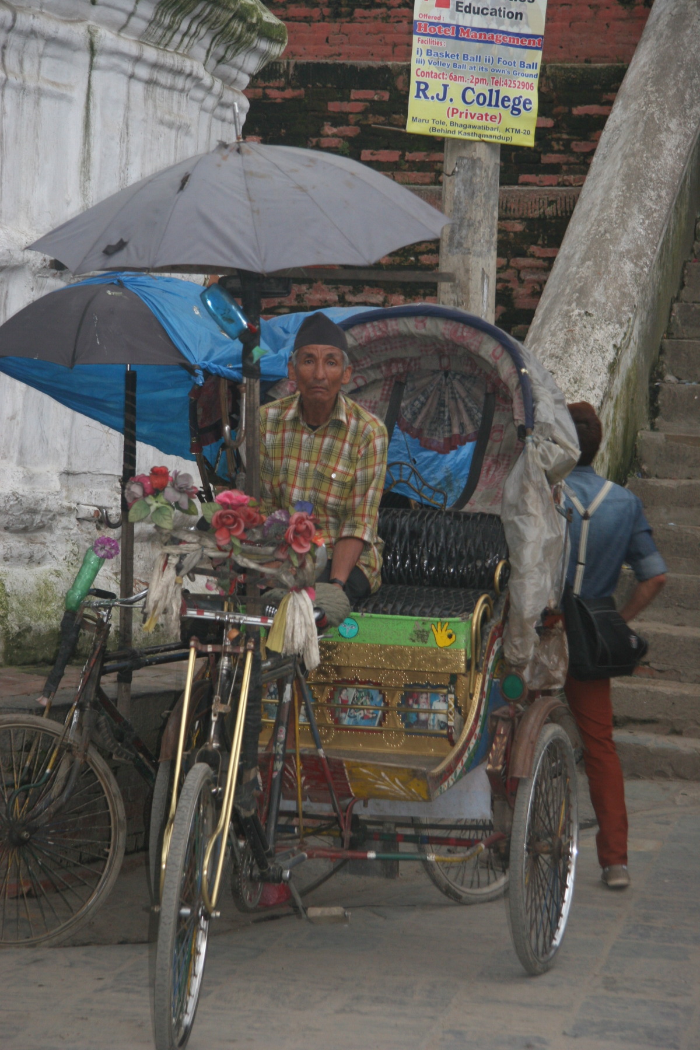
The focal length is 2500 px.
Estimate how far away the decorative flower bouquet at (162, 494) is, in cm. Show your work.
Endpoints: (124, 491), (197, 491)
Physical span: about 22.4 cm
Apparent span = 197 - 124 = 73 px
Depth = focal length * physical span / apparent span = 2500 * 22.4 / 73 = 767.1 cm
